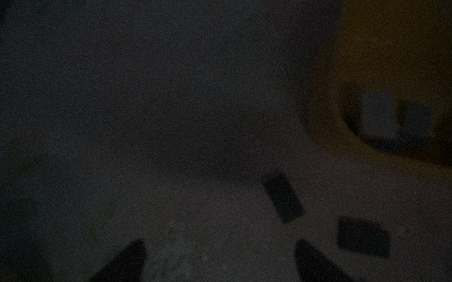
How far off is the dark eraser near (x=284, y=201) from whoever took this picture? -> around 17.2 cm
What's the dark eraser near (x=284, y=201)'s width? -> around 2.5 cm
